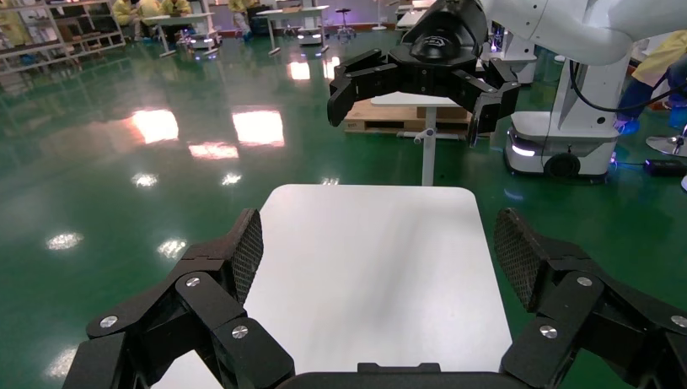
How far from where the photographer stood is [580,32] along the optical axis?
47.9cm

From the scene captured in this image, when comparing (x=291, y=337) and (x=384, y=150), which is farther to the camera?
(x=384, y=150)

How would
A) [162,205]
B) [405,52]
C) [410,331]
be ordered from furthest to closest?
[162,205] → [410,331] → [405,52]

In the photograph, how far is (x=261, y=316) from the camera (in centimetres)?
66.5

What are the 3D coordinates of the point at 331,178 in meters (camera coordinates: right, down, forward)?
(-0.072, -0.097, 2.249)

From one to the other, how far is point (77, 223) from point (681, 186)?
10.430 ft

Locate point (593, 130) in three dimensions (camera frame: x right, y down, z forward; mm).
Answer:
(1244, -318, 1794)

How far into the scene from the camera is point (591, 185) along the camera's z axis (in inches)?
74.71

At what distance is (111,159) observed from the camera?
2.571m

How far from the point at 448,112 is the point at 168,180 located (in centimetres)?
185.2

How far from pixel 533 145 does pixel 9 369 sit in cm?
243.4

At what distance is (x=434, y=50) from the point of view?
31.5 cm

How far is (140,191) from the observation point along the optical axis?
7.270 ft

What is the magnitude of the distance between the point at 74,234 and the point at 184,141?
3.535ft

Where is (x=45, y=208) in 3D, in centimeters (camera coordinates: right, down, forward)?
(-169.9, 8.2, 209.8)

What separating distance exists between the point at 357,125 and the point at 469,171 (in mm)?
984

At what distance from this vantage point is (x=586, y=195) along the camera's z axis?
1822 mm

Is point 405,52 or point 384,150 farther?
point 384,150

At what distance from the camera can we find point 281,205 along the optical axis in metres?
0.953

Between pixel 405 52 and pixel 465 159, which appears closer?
pixel 405 52

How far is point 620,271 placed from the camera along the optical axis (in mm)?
1381

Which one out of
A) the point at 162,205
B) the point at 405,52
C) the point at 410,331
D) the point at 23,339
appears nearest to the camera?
the point at 405,52

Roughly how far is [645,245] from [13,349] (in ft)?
8.230
